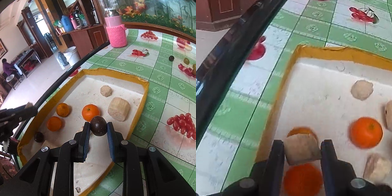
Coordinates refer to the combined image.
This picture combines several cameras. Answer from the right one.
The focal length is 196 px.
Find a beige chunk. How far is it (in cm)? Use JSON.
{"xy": [301, 148], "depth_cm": 11.3}
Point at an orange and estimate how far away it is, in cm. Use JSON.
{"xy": [303, 181], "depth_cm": 15.3}
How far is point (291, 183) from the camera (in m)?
0.15
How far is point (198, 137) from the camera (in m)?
0.18
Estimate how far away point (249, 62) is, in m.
0.26
